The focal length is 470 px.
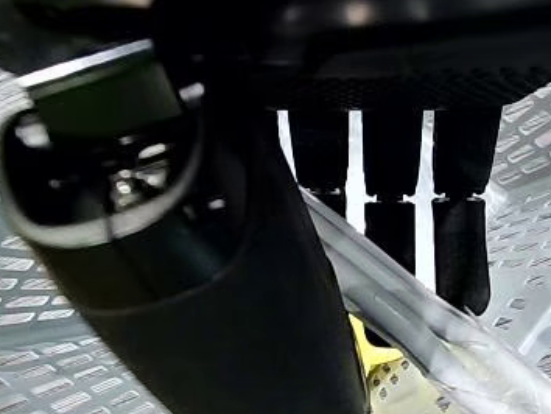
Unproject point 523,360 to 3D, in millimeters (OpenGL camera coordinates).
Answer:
(62, -38, -106)

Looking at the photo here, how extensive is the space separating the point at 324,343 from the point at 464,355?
0.044 meters

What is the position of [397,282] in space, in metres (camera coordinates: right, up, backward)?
(0.029, -0.018, -0.108)

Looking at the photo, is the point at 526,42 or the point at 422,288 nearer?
the point at 526,42

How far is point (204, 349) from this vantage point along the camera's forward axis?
0.073m

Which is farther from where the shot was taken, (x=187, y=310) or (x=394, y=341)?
(x=394, y=341)

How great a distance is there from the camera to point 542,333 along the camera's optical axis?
0.189 m

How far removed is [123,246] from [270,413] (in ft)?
0.138

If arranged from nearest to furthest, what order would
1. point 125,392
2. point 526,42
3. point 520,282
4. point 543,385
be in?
point 526,42
point 543,385
point 520,282
point 125,392

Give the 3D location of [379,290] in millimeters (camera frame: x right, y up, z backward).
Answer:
(24, -20, -108)

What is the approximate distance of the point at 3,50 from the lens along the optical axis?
0.063 metres

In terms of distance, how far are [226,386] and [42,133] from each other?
45 mm

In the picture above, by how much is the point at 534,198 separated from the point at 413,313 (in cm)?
27.0

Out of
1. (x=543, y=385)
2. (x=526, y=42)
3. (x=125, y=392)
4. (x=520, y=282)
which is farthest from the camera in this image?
(x=125, y=392)

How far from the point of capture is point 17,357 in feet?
0.971

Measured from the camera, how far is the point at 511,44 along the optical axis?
0.056 meters

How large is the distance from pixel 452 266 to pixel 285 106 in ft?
0.256

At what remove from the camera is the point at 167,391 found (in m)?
0.079

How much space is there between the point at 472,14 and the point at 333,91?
0.023 m

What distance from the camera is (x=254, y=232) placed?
0.068 metres

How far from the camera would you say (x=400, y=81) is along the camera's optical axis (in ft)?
0.214

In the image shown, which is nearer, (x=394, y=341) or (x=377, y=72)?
(x=377, y=72)

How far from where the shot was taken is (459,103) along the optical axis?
77 millimetres
